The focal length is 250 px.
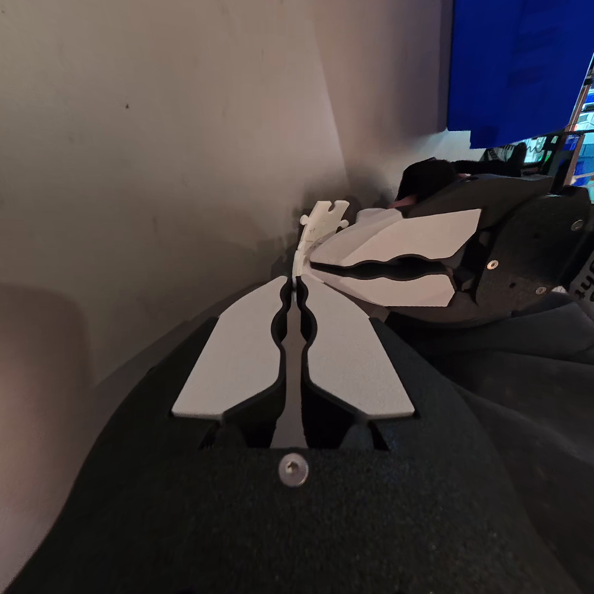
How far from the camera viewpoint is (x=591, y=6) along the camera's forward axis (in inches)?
6.89

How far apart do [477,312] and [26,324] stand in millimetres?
223

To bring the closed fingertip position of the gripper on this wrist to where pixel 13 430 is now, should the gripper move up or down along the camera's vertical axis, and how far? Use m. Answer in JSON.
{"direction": "down", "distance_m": 0.053}

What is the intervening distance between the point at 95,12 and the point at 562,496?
0.442 metres

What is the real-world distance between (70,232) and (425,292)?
0.560 ft

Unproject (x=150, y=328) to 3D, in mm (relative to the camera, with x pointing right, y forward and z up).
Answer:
(-61, 104, -13)

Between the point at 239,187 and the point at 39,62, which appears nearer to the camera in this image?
the point at 39,62

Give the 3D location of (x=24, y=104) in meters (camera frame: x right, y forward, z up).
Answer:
(-0.071, 0.065, 0.050)

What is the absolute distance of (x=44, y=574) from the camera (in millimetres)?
40

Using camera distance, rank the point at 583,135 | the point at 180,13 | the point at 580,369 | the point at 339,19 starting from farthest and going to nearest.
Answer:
the point at 583,135, the point at 580,369, the point at 339,19, the point at 180,13

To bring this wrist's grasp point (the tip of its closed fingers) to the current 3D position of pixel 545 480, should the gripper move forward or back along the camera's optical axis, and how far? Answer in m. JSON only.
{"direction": "forward", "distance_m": 0.104}

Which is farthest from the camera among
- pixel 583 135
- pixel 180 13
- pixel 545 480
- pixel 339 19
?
pixel 583 135

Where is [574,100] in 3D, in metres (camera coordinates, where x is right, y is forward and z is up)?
(0.232, 0.208, 0.164)

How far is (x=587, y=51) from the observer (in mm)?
189

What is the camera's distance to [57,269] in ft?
0.256

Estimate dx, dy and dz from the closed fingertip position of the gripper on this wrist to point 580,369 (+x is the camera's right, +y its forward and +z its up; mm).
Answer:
(359, 171, -101)

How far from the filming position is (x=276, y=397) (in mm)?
70

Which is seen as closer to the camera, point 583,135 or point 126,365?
point 126,365

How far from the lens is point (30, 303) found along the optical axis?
76mm

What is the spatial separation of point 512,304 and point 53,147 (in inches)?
9.11

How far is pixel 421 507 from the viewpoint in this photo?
0.044m

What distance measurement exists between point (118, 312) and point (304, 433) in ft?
0.650

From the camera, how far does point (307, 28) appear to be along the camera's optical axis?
0.393 feet

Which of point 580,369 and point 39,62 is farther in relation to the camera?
point 580,369

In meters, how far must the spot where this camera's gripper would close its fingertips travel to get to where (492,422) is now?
0.313

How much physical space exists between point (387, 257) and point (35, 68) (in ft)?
0.485

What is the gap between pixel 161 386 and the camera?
6.9 centimetres
